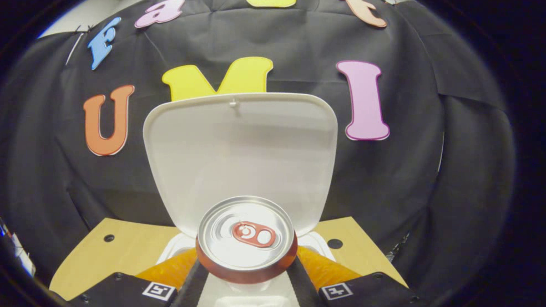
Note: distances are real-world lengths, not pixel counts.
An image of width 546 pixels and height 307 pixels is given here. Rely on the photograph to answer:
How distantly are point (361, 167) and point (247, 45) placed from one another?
0.591 meters

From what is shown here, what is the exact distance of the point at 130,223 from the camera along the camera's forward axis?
532mm

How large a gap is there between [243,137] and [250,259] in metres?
0.117

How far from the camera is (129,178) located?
499mm

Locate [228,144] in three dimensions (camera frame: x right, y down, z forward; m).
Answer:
(-0.042, -0.010, 0.163)

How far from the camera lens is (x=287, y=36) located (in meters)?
0.464

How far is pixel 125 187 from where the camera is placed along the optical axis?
0.502 meters

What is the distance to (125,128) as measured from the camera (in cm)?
46.7

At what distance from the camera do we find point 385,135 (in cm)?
52.2

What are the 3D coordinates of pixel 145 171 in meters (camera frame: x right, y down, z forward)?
(-0.447, 0.063, 0.508)

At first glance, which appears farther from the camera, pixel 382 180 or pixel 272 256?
pixel 382 180

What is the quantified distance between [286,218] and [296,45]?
1.907 feet

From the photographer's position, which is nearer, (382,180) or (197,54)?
(197,54)

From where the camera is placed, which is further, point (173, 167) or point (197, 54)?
point (197, 54)

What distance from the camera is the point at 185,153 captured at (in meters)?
0.159

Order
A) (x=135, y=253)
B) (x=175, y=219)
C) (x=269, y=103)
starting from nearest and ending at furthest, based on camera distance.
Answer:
(x=269, y=103), (x=175, y=219), (x=135, y=253)

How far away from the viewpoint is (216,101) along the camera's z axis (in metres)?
0.147

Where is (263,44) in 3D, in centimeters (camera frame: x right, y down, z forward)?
(-1.4, -40.1, 46.7)

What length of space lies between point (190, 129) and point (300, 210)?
156 millimetres

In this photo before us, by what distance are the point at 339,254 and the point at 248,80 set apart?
0.678 meters

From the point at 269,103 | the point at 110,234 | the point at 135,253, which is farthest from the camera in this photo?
the point at 110,234

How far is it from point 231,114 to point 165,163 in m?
0.088

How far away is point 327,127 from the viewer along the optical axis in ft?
0.532
